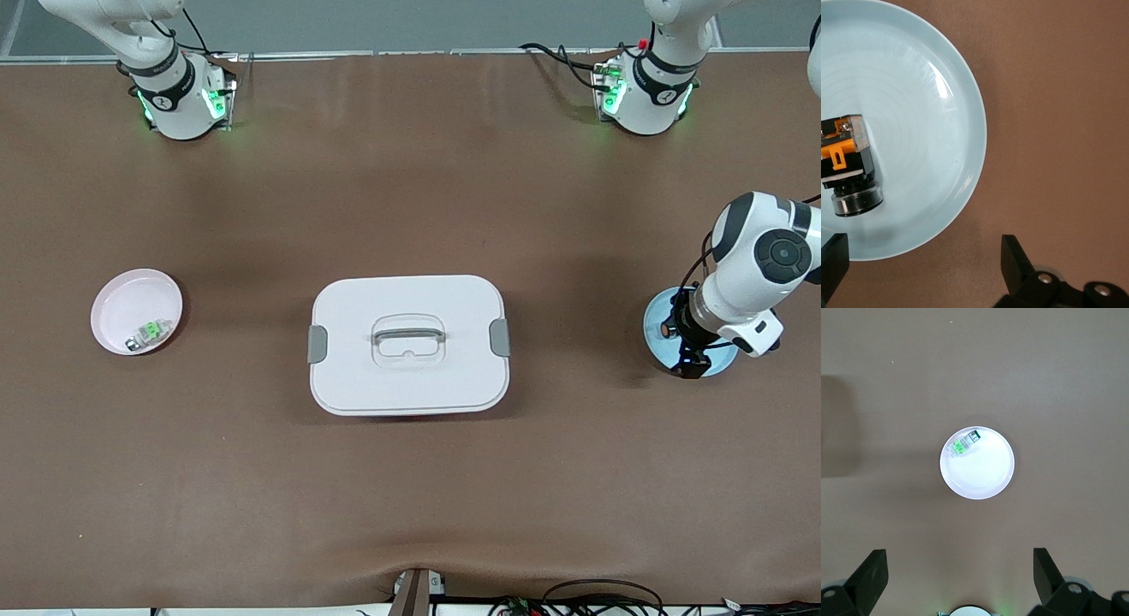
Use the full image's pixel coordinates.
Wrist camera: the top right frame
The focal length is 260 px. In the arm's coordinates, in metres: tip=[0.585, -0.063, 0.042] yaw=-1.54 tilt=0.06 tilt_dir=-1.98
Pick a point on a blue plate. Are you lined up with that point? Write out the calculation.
Blue plate: pixel (925, 66)
Spot straight below the gripper: (925, 226)
Gap right in the image ≈ 0.004 m
Gap up in the image ≈ 0.120 m
Image right, in the arm's axes = (cos(yaw), sin(yaw)) = (cos(-1.54), sin(-1.54)) = (0.031, -1.000)
Image up, in the arm's axes = (-sin(yaw), cos(yaw)) = (1.000, 0.031)
Move = gap right × image right + gap up × image up = 0.004 × (0.031, -1.000) + 0.120 × (1.000, 0.031) = (0.120, 0.000) m
Goal = tip + move = (0.585, -0.063) + (0.120, 0.000) = (0.705, -0.063) m
Distance to move = √(0.120² + 0.000²) = 0.120 m
Lined up (within 0.02 m)? 0.120 ≥ 0.02, so no
